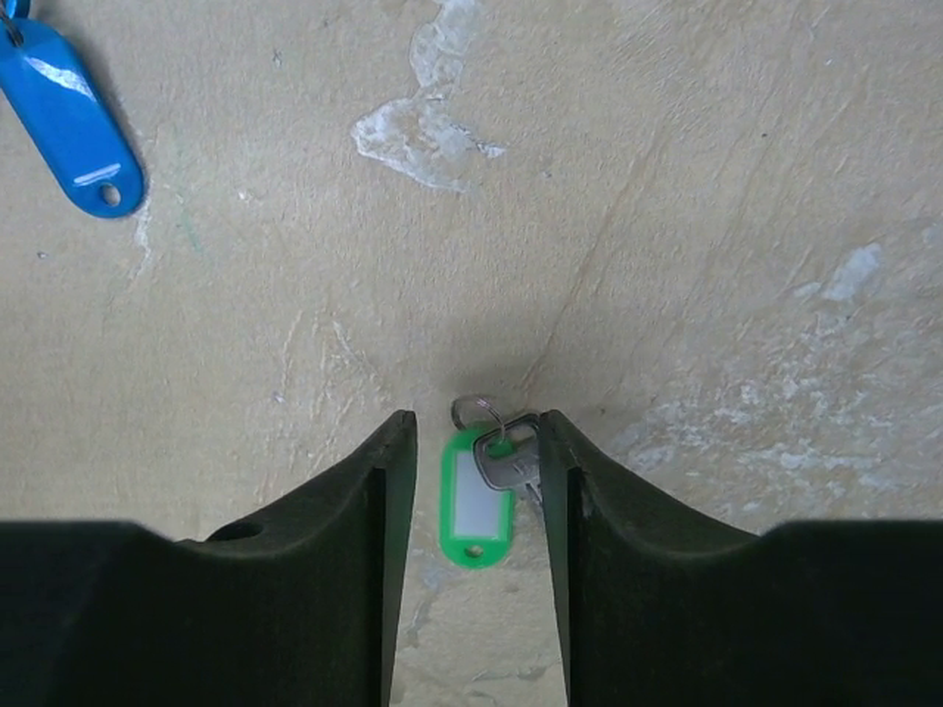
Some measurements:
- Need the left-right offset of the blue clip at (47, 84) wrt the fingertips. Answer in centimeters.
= 10.8 to the left
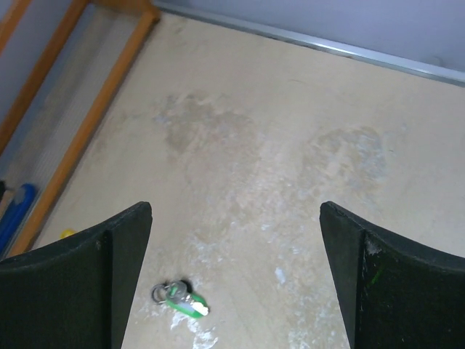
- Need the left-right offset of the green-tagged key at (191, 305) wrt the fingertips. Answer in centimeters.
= 5.0 to the left
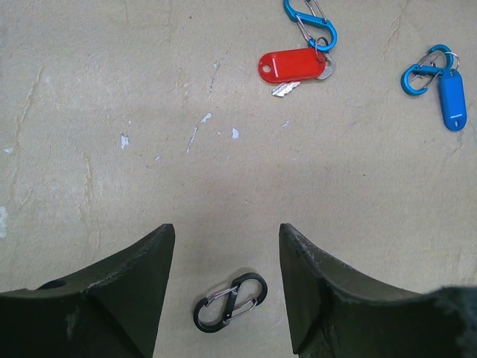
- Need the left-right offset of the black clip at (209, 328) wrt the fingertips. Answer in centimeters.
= 1.3 to the left
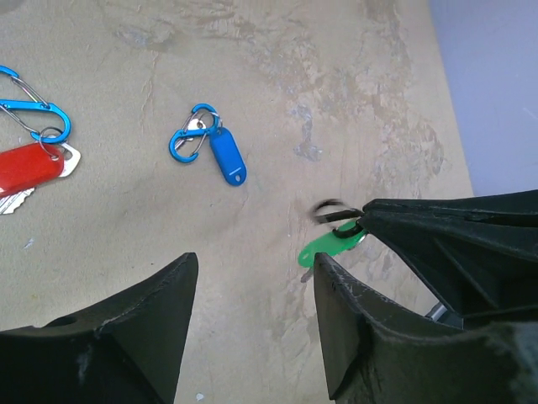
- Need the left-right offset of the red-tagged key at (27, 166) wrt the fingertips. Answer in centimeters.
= 13.0 to the left
